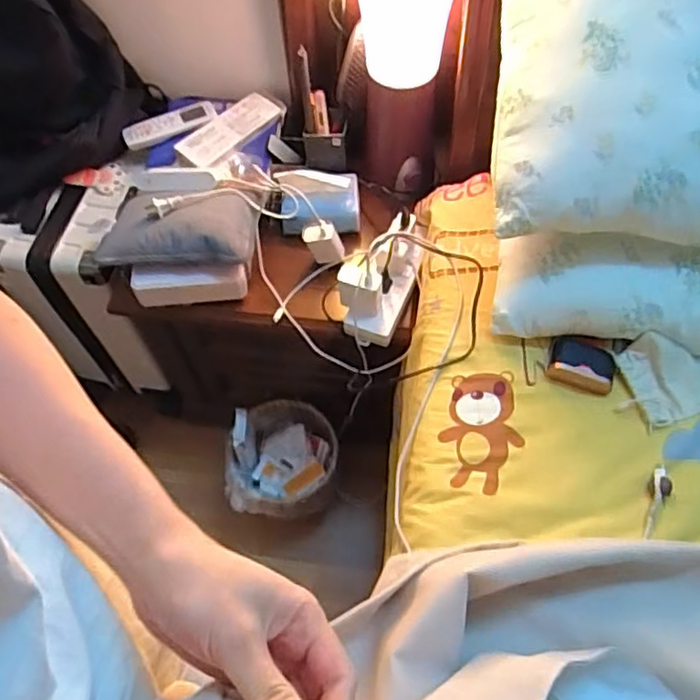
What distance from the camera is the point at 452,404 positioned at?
774mm

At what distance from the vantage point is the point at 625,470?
72.8 centimetres

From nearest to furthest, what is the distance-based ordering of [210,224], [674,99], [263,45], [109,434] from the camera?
[109,434] → [674,99] → [210,224] → [263,45]

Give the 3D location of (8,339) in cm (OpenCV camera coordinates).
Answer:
(-19.4, -0.6, 36.3)

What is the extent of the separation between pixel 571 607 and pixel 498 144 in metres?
0.507

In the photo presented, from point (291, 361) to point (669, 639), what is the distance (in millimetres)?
742

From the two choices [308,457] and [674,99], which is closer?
[674,99]

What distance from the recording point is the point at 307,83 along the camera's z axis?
3.206 feet

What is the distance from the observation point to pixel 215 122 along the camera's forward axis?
1.078m

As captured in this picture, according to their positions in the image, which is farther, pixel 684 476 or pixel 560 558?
pixel 684 476

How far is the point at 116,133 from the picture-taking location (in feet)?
3.570

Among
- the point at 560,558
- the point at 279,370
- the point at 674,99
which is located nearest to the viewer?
the point at 560,558

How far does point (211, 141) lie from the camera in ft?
3.503

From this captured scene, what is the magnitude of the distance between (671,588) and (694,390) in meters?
0.251

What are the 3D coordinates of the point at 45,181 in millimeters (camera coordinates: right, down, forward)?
(-534, -296, 1120)

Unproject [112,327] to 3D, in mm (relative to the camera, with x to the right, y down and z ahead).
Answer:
(-409, -39, 1102)

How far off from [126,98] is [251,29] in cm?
24.0

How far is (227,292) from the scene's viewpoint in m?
0.952

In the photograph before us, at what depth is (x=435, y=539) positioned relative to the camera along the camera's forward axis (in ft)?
2.271

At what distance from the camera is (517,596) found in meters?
0.637

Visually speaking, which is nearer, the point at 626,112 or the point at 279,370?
the point at 626,112

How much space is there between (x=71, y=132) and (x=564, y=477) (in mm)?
946

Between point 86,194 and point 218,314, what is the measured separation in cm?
33.0
